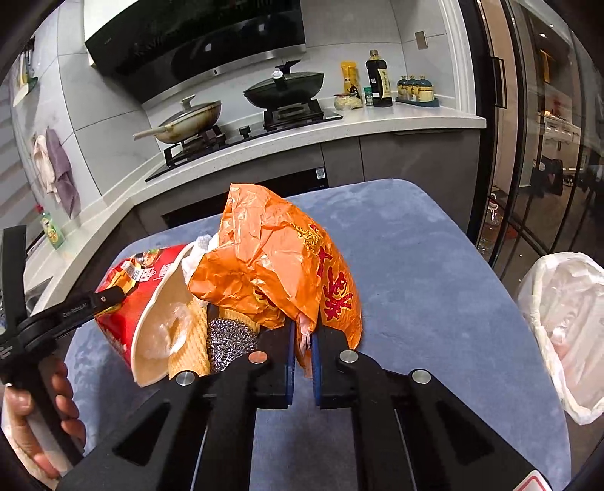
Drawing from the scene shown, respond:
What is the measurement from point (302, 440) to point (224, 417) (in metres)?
0.135

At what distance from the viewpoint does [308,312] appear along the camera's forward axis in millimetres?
98

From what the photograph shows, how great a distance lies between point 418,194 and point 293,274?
34.9cm

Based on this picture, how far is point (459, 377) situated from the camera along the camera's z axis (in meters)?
0.145

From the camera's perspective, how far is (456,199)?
2.590ft

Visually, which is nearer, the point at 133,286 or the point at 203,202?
the point at 133,286

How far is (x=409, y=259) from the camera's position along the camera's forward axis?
0.258m

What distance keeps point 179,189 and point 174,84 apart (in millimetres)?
705

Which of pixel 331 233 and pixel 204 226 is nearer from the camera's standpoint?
pixel 331 233

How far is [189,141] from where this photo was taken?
0.859 meters

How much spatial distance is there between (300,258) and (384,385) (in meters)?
0.064

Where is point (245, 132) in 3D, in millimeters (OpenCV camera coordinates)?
(-199, -418, 710)

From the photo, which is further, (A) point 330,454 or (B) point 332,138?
(B) point 332,138

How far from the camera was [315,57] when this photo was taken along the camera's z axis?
2.791ft

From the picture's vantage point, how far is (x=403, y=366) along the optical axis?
0.169 m

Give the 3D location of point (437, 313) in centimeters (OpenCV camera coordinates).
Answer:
(13.1, 5.7, 19.7)

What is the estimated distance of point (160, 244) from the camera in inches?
16.38

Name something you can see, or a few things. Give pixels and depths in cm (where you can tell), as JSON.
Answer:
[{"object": "orange plastic bag", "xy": [279, 257], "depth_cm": 10.6}, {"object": "steel scourer", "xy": [230, 340]}, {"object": "white bag", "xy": [566, 325]}]
